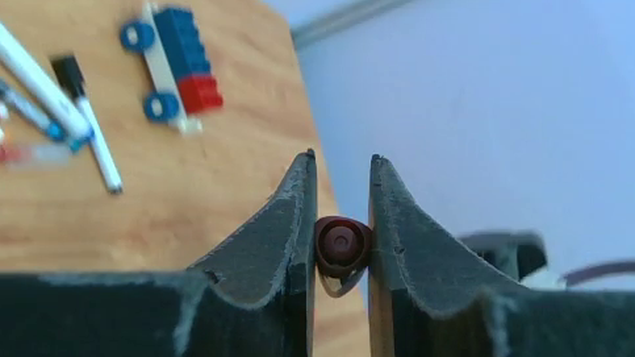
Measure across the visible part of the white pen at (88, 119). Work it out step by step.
Physical size: about 10.3 cm
Opposite edges: (60, 56), (121, 190)
Size in the image = sqrt((121 - 60)^2 + (190 - 56)^2) = 147 px
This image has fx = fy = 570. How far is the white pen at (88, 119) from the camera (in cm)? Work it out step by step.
Depth = focal length * physical size / size in the image = 570 * 10.3 / 147 = 39.9 cm
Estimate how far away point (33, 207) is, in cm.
34.0
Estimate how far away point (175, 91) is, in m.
0.482
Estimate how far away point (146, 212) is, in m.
0.432
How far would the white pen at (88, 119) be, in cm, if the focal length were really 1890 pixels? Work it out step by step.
Depth = focal length * physical size / size in the image = 1890 * 10.3 / 147 = 132.4 cm
